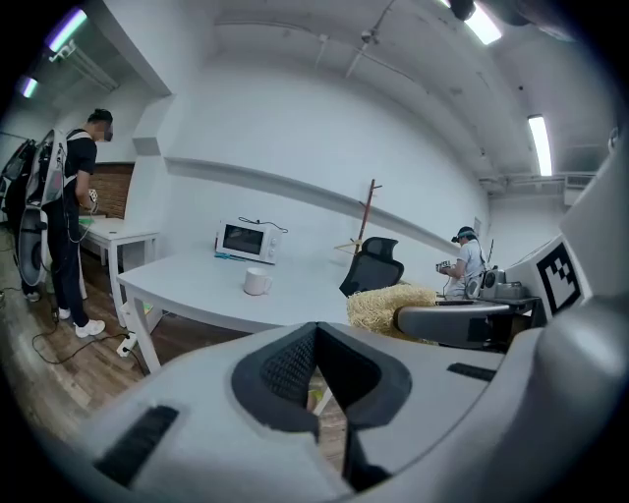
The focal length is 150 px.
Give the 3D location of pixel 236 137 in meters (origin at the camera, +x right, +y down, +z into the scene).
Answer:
(-0.719, -1.040, 1.068)

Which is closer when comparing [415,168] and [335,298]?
[335,298]

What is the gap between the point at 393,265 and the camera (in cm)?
89.7

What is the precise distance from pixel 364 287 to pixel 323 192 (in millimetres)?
974

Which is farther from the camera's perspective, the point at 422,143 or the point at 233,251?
the point at 422,143

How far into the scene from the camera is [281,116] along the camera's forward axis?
1.123 meters

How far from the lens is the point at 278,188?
1.367 meters

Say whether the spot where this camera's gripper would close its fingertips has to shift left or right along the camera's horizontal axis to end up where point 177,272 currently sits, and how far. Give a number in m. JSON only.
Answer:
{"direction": "left", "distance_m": 0.591}

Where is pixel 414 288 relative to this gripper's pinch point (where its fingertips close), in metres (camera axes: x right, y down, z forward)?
(0.085, -0.018, 0.011)

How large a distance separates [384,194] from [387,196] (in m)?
0.049

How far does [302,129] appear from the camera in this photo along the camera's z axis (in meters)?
1.189

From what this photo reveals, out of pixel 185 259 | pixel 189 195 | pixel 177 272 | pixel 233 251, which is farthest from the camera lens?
pixel 189 195

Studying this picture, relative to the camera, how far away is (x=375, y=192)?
1.439m

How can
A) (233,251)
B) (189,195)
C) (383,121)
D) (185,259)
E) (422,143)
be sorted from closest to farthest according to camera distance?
(185,259) → (233,251) → (189,195) → (383,121) → (422,143)

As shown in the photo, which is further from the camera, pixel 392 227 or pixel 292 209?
pixel 392 227

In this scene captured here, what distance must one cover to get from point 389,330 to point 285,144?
5.036ft

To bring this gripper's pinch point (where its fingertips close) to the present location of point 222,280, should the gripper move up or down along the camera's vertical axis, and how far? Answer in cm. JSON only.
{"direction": "down", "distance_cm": 7.8}

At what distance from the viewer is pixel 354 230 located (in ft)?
5.246

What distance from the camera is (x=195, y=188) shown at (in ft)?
3.841

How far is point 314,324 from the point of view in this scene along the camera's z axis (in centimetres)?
10.2

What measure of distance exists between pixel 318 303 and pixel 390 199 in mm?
1429

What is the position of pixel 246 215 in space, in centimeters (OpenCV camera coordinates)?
(-66.3, -33.6, 133.8)

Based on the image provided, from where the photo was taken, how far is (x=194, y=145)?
3.198 feet

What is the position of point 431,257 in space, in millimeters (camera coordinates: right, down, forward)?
(1784, 116, 1918)

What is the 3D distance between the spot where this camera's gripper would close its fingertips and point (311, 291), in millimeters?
640

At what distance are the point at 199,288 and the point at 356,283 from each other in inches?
40.42

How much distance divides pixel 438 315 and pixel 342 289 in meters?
1.197
